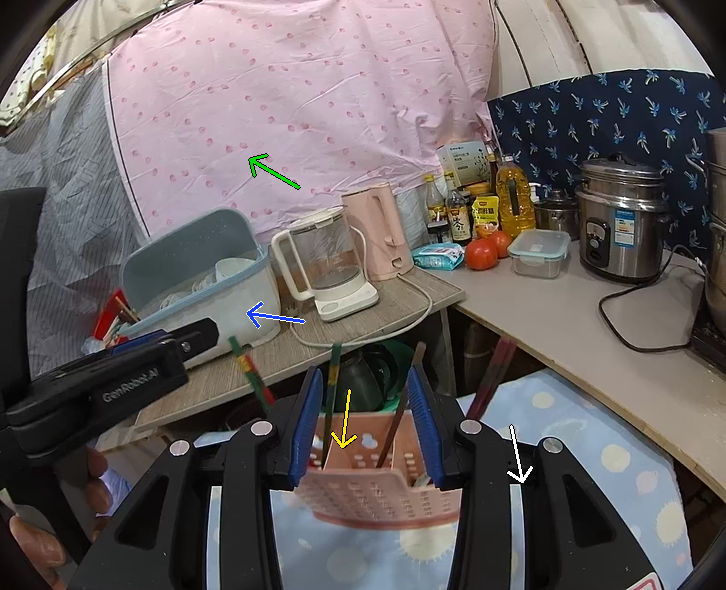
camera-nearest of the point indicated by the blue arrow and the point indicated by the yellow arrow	The point indicated by the yellow arrow
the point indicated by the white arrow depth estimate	6.2 cm
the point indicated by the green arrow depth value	66.9 cm
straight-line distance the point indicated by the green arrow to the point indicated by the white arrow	84.7 cm
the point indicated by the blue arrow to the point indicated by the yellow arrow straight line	38.1 cm
